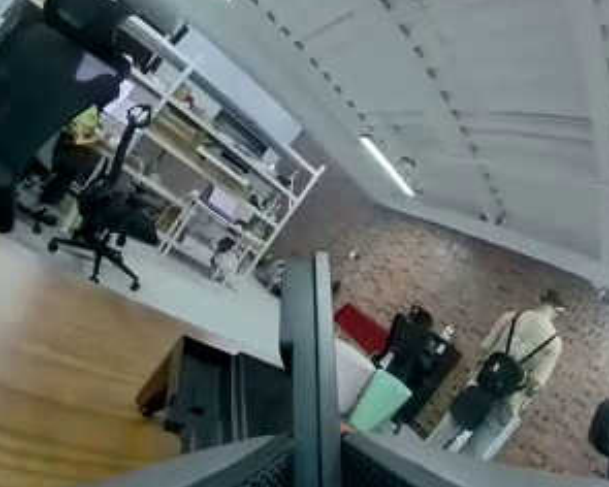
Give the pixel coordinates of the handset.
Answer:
[310,362]

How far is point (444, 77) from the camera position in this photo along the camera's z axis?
2.349 metres

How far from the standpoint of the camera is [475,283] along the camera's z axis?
129.47 inches

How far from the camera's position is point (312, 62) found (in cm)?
346.8

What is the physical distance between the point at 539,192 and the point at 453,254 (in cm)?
133.1

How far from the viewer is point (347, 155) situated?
14.569 feet

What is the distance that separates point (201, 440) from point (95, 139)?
209.2cm

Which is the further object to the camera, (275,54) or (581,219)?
(275,54)

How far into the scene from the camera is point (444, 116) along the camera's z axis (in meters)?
2.679

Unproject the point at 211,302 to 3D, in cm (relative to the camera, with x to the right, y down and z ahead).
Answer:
(-87.0, 54.2, 281.6)

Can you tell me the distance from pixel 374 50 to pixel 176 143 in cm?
210.4

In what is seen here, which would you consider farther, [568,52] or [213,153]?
[213,153]

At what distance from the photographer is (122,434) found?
19.1 cm

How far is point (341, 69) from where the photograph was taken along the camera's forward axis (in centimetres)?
323.9

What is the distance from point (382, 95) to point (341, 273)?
266.9 cm

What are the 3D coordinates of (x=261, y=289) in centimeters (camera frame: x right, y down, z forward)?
(-65.0, 68.8, 457.5)

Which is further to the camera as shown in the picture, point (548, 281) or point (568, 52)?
point (548, 281)

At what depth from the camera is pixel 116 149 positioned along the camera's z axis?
1.625m
